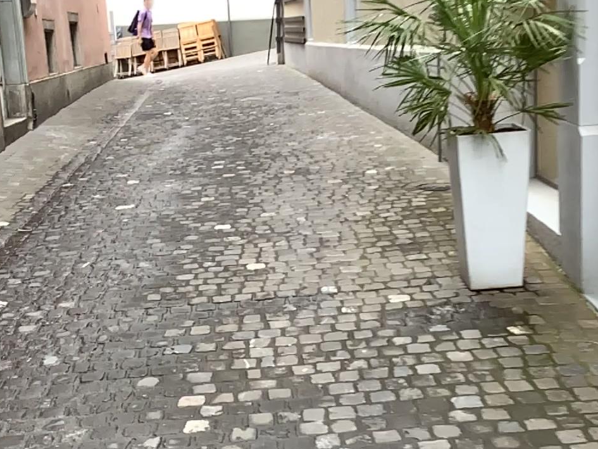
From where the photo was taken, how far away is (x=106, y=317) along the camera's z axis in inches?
177

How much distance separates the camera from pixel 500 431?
3.15 metres

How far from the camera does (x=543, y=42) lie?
418cm

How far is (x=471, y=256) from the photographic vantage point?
176 inches

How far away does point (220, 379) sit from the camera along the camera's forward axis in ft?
12.2

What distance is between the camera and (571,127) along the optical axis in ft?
14.3

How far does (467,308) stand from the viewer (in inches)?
170

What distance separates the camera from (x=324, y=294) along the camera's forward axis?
461 centimetres

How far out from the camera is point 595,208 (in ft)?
14.0
